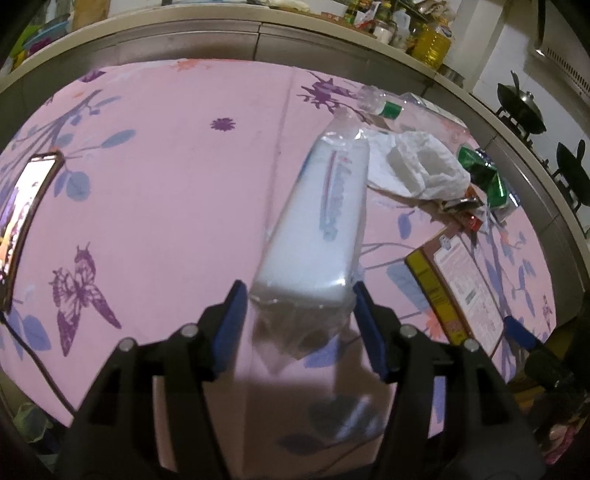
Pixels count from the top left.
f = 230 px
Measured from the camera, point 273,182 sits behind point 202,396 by 122 mm.
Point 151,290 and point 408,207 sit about 217 mm from each other.
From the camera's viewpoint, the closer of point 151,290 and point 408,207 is point 151,290.
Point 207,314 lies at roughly 83 mm from the camera.
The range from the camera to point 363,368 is 117 mm.
